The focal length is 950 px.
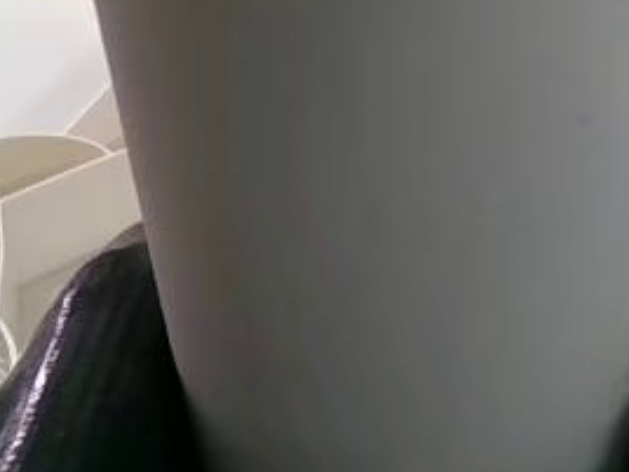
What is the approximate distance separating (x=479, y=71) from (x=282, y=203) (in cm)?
1.3

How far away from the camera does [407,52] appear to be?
49mm

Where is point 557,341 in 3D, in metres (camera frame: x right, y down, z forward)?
(0.015, 0.006, 0.058)

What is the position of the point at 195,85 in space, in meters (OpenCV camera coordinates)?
(-0.007, -0.008, 0.053)

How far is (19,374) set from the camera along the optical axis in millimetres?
66

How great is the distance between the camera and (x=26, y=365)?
0.07 m

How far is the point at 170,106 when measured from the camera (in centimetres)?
5.5

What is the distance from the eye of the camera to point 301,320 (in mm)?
57

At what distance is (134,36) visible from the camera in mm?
54

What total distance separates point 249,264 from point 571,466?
26 millimetres

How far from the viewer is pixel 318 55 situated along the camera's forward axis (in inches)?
1.96

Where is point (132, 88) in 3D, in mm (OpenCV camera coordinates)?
(-11, -9, 56)

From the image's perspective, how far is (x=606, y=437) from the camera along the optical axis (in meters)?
0.07

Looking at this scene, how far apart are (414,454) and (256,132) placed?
0.074ft

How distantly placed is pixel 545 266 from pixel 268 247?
0.02 meters

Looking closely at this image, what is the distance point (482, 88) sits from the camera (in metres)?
0.05
